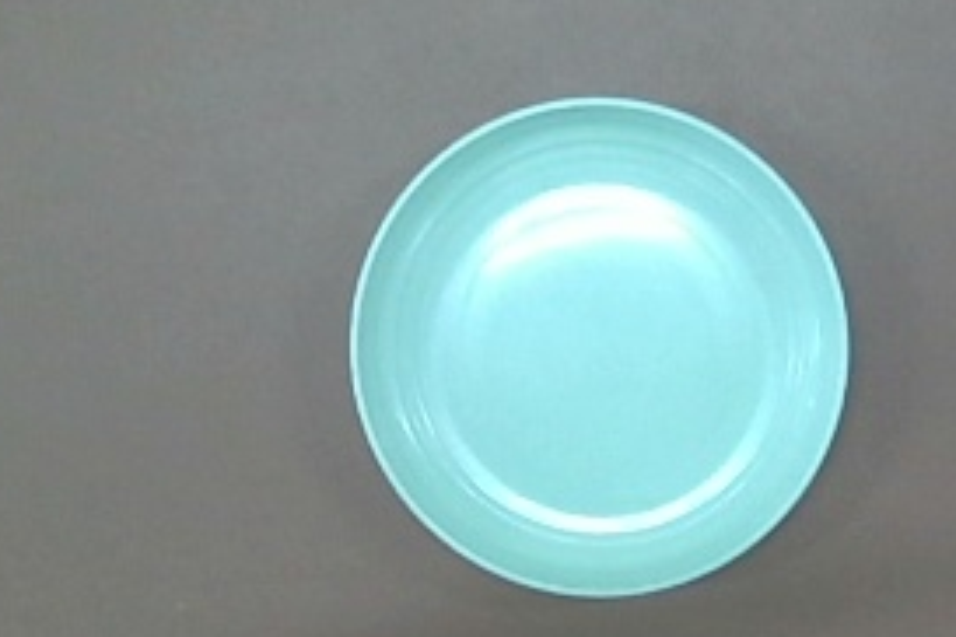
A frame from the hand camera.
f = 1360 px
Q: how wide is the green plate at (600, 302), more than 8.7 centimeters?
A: Yes.
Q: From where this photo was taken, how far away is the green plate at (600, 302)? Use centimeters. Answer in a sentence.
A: Looking through the camera, the green plate at (600, 302) is about 55.5 centimeters away.
